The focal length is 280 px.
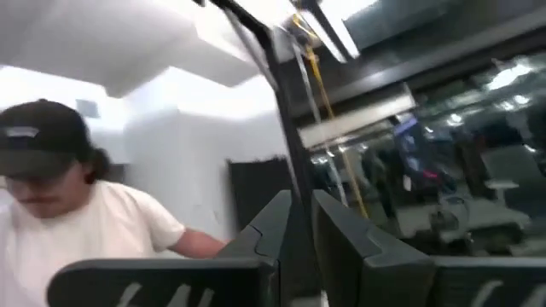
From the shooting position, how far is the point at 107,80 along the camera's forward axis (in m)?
2.75

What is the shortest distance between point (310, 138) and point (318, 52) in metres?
1.24

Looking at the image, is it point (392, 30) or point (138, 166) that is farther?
point (392, 30)

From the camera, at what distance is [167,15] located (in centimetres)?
225.3

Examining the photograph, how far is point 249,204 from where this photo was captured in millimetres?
3527

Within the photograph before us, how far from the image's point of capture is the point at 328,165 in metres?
4.15

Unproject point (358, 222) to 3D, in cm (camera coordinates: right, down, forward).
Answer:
(2.2, 1.9, 7.7)

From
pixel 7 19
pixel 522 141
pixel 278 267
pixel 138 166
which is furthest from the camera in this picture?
pixel 522 141

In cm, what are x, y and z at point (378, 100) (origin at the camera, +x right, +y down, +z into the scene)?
(133.9, -72.9, 370.5)

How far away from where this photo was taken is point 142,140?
3.03 meters

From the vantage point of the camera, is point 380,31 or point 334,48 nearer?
point 334,48

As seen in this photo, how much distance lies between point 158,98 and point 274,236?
11.217 ft

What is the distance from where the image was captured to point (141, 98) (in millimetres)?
3112

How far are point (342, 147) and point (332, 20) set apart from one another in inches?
88.19

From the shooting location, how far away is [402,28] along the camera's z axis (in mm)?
3346

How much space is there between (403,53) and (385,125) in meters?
0.95

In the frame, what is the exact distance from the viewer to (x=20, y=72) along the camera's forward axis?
229.1 cm

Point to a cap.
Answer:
(43,132)
